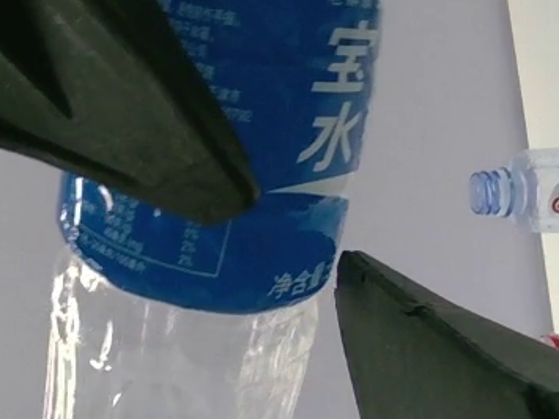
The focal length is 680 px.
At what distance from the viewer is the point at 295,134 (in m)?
0.120

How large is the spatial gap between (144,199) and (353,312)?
51 millimetres

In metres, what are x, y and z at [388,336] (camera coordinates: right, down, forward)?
(0.018, 0.022, 0.123)

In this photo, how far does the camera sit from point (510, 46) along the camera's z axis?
34.14 inches

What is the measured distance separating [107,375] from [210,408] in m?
0.023

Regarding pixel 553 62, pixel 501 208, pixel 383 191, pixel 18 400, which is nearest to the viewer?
pixel 501 208

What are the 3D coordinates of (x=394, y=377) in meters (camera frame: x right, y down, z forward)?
(0.018, 0.028, 0.120)

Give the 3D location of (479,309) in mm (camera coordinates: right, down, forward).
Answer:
(215, 110, 807)

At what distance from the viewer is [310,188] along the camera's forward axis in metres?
0.126

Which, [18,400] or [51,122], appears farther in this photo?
[18,400]

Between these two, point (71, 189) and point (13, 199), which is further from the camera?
point (13, 199)

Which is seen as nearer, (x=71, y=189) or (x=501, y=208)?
(x=71, y=189)

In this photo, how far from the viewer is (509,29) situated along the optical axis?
0.870m

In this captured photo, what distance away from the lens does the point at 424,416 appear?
0.108 meters

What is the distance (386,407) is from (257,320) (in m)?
0.032

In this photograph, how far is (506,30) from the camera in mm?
870

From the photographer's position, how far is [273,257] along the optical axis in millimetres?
129

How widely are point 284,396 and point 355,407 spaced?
2.111 ft

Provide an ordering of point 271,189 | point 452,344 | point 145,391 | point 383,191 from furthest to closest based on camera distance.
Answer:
point 383,191 > point 145,391 > point 271,189 > point 452,344

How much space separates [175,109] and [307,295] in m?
0.051

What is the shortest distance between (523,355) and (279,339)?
0.062 meters

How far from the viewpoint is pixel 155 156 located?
11.3 cm

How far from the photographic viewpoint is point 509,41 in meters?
0.868
